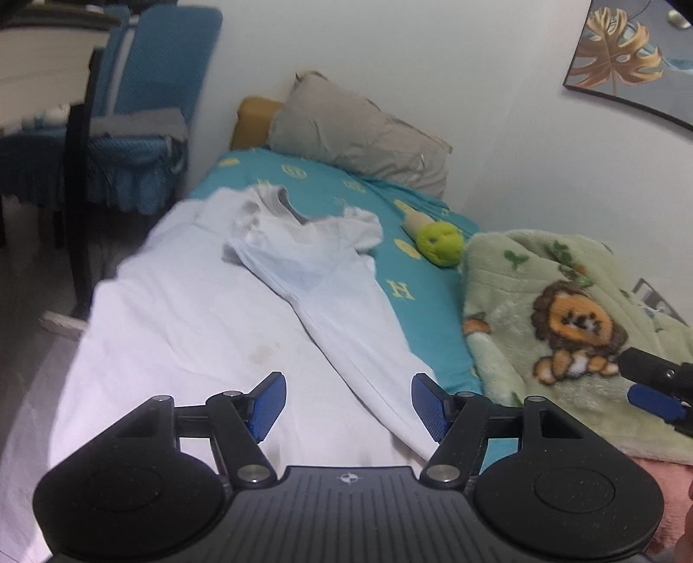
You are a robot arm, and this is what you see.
Distance of the teal bedsheet at pixel (x=427, y=321) from the lens, in inches? Format: JSON
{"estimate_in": 19.3}

Farther one, the pillow at pixel (x=360, y=134) or the crumpled white shirt at pixel (x=321, y=277)? Format: JSON
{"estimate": "pillow"}

Range to the point at (x=173, y=72), in inches? Format: JSON
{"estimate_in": 33.2}

camera to the point at (x=320, y=426) distance pls
I need it in inches. Format: JSON
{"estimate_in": 10.1}

From where this photo was taken, how far away is the point at (x=340, y=244), in inches? Format: JSON
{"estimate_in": 20.2}

Quick sanity check: the point at (x=273, y=134) more than 90 inches out from the camera? Format: JSON
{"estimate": false}

Depth comparison between the point at (x=402, y=164) and the point at (x=306, y=411): which is farther? Format: JSON
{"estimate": "point at (x=402, y=164)"}

